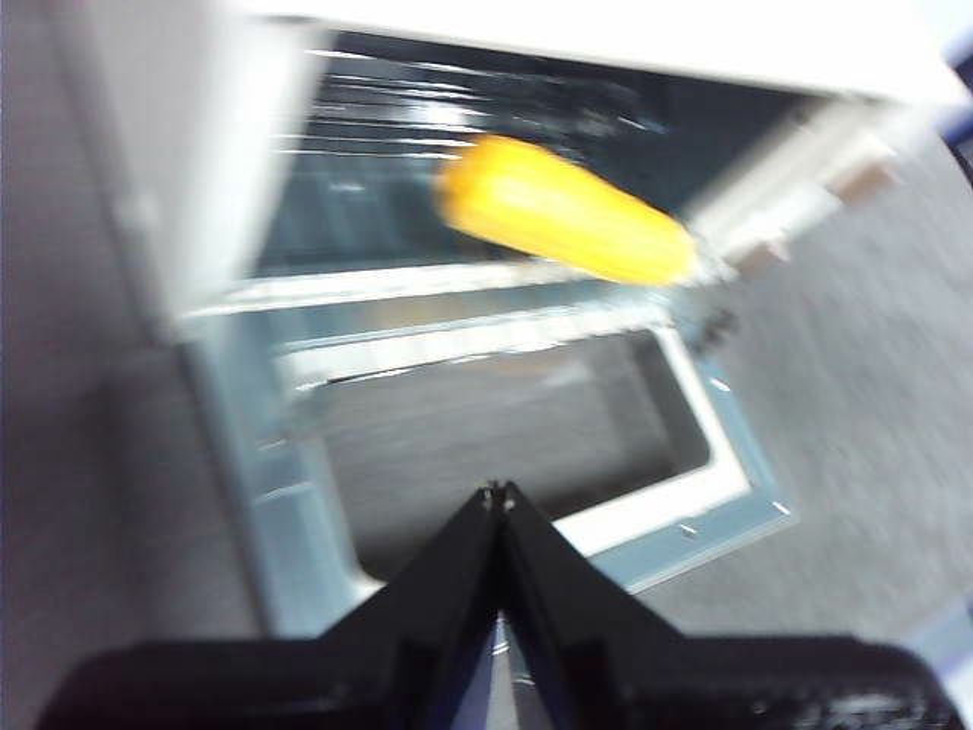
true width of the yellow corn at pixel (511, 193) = 4.1cm
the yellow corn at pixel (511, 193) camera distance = 28.3cm
